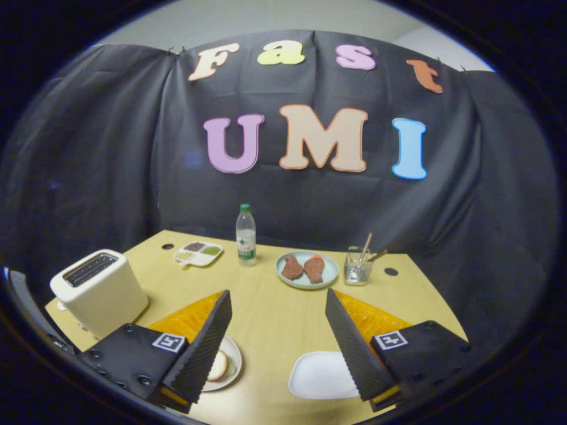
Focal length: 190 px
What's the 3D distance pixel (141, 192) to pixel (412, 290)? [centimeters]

Around 130.2 cm, point to point.

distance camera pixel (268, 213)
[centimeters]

89.3 cm, roughly.

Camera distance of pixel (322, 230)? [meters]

Estimated at 0.870 m.

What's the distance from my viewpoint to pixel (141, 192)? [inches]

I'd estimate 32.3 in.

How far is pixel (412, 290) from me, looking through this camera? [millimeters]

Close to 500 mm.

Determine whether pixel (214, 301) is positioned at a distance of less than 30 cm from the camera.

yes

